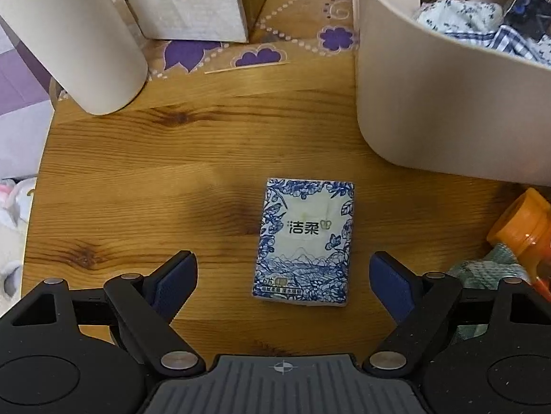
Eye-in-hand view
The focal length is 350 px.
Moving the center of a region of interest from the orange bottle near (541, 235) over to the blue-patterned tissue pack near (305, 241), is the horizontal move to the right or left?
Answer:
left
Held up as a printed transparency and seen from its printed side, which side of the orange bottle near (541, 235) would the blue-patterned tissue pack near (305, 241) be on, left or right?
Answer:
left
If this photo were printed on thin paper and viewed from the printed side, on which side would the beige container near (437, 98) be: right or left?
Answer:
right
